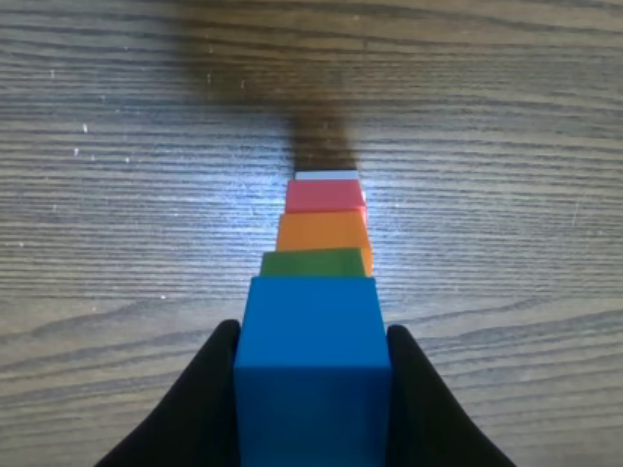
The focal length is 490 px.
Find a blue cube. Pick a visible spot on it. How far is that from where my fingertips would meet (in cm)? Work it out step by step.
Where the fingertips would meet: pixel (312, 352), depth ~ 9.9 cm
Blue cube: pixel (310, 368), depth ~ 7.6 cm
Ahead = object depth - fingertip depth = 7.6 - 9.9 = -2.3 cm
Right of the fingertips ~ 0.0 cm
Down from the fingertips ~ -0.5 cm
Distance = sqrt(ahead**2 + right**2 + down**2) = sqrt((-2.3)**2 + 0.0**2 + (-0.5)**2) = 2.4 cm
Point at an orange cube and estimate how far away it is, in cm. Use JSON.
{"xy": [310, 231], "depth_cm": 13.6}
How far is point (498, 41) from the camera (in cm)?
18.7
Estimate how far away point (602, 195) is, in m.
0.210
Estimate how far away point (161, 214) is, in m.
0.209
